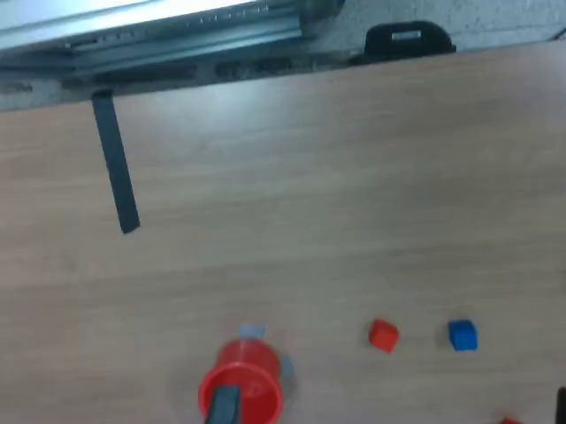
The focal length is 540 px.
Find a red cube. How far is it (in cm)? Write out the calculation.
Pixel: (384, 335)
Edges: (370, 330), (397, 341)
Size in pixels = √((397 - 370)² + (341 - 330)²) = 29 px
True size ≈ 3.3 cm
Distance = focal length × true size / size in pixels = 540 × 3.3 / 29 = 61.4 cm
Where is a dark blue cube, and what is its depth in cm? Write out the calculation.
Pixel: (462, 330)
Edges: (461, 321), (465, 350)
Size in pixels = √((465 - 461)² + (350 - 321)²) = 29 px
True size ≈ 3.3 cm
Distance = focal length × true size / size in pixels = 540 × 3.3 / 29 = 61.4 cm
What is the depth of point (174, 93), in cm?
59.2
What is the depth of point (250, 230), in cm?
62.9
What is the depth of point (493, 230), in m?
0.61
